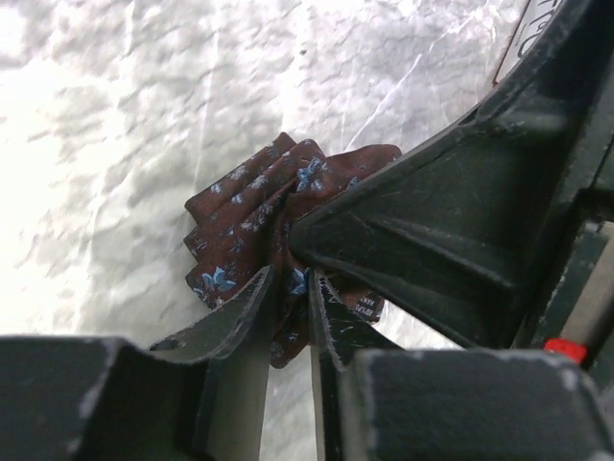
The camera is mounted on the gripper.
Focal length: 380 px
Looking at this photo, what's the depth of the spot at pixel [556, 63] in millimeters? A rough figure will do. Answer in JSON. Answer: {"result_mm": 80}
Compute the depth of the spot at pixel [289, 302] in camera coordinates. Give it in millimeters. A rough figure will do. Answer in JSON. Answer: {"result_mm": 146}
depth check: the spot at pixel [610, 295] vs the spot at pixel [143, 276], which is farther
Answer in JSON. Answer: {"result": "spot at pixel [143, 276]"}
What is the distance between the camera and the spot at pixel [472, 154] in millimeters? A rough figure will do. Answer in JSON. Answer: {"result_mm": 100}
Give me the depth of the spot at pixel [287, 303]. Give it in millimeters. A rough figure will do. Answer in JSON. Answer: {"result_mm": 146}
